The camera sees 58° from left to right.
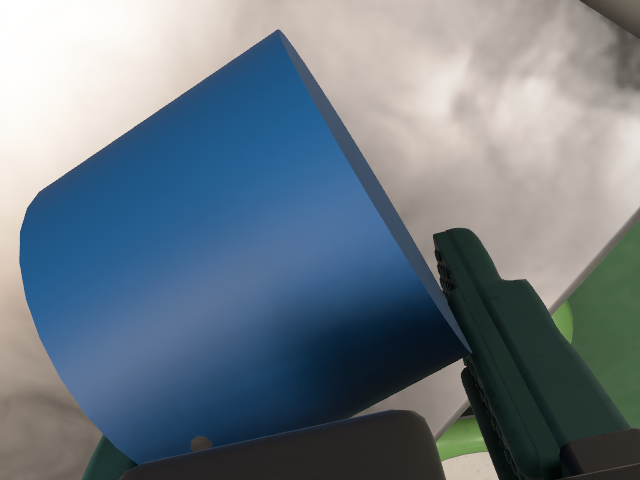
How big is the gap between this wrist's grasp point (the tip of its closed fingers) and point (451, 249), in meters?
0.04

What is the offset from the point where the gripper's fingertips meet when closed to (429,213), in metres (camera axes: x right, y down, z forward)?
(0.049, -0.030, 0.111)

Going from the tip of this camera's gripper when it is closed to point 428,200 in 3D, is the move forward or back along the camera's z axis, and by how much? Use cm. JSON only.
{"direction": "forward", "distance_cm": 10.8}

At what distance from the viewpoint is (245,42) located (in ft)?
0.76

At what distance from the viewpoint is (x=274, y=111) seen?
84 mm

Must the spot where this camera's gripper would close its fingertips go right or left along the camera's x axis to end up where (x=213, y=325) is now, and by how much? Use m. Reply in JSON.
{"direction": "left", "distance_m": 0.018}

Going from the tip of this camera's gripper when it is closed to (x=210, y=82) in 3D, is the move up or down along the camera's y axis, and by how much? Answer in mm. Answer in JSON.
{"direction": "up", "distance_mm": 44}

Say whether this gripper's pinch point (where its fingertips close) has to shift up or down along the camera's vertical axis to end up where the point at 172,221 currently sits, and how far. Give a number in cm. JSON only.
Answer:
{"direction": "up", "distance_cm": 2.0}

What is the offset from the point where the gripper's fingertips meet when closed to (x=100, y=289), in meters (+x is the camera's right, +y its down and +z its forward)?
(-0.036, -0.010, -0.070)

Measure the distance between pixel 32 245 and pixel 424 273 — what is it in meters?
0.07

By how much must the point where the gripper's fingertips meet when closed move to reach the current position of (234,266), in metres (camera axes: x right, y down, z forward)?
(-0.015, -0.014, -0.075)

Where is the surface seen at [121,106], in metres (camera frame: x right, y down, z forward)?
(-0.083, -0.056, 0.240)

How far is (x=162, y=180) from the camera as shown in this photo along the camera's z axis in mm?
88

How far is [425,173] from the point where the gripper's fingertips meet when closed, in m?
0.12

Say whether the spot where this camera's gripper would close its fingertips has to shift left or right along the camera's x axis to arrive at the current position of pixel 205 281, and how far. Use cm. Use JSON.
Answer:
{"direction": "left", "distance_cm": 1.9}

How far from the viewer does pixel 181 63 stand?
0.23m

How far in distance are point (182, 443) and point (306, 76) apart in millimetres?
66

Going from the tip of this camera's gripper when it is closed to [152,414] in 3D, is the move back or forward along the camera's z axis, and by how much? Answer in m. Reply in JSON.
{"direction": "back", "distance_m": 0.068}

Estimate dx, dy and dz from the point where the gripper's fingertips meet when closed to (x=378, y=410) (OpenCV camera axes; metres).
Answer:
(0.030, 0.079, 0.165)

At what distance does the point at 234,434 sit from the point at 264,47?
0.210 feet
